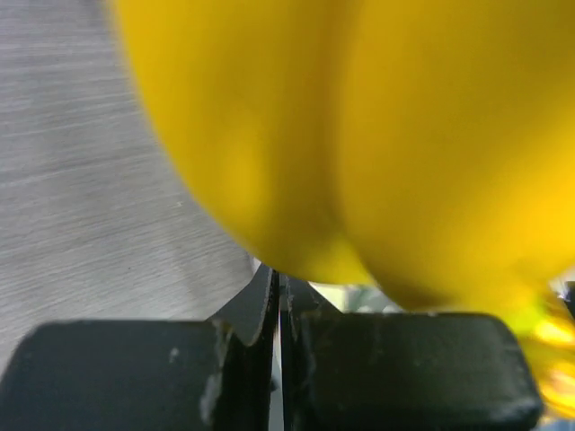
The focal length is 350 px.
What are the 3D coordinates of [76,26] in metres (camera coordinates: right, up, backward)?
(-0.183, 0.166, -0.302)

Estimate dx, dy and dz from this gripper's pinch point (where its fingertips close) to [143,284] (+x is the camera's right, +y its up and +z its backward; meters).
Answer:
(-0.128, -0.042, -0.170)

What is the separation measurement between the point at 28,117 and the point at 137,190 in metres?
0.100

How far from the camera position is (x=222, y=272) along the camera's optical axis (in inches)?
14.00

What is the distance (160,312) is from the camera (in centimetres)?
32.5

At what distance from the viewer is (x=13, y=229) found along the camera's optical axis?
0.900 ft

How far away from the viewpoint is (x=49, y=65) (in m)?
0.291

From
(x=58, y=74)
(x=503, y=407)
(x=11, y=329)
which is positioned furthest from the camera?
(x=58, y=74)

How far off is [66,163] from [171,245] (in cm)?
11.1

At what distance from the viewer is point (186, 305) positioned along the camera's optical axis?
337mm

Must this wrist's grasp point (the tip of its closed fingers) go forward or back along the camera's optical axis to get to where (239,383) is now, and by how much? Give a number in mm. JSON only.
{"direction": "back", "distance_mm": 104}

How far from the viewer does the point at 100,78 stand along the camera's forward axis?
0.309m

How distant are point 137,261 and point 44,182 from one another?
98 millimetres

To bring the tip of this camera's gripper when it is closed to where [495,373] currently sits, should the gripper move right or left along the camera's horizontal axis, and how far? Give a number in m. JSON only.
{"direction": "right", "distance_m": 0.022}

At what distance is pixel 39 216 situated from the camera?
0.929 feet

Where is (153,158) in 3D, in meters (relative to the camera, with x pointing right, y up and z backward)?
(-0.126, 0.055, -0.328)

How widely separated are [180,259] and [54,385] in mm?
317

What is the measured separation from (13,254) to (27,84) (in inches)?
5.40

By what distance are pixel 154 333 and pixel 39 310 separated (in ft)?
1.037

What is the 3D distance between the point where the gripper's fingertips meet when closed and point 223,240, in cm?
21.7

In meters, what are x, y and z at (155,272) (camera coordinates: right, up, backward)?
(-0.122, -0.051, -0.325)

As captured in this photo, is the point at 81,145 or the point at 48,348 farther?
the point at 81,145

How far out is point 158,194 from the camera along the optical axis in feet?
1.080

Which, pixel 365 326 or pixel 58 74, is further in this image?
pixel 58 74

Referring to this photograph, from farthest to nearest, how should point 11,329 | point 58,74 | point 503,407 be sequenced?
point 58,74
point 11,329
point 503,407

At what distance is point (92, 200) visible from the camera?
302 mm

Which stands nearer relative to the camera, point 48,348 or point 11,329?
point 48,348
